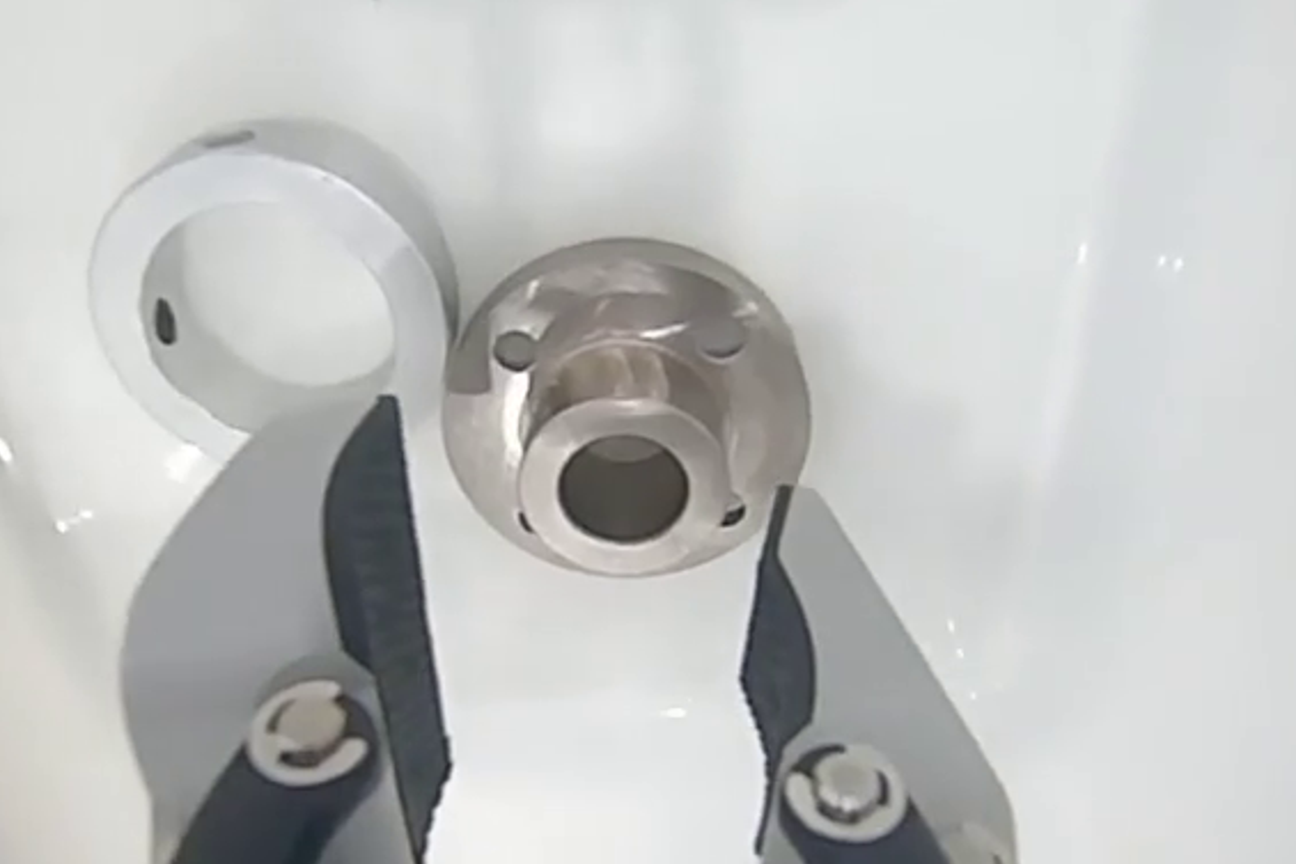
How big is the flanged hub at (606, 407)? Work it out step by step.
Actual span: about 5.4 cm
Edges: (443, 407), (808, 407)
Apparent span = 808 - 443 = 365 px
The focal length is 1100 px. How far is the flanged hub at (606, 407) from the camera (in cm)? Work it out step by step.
Depth = focal length * actual span / apparent span = 1100 * 5.4 / 365 = 16.3 cm
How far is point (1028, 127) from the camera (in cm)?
14.7
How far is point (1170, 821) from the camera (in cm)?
22.2
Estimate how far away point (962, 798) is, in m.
0.092
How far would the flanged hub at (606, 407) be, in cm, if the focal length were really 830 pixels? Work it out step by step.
Depth = focal length * actual span / apparent span = 830 * 5.4 / 365 = 12.3 cm
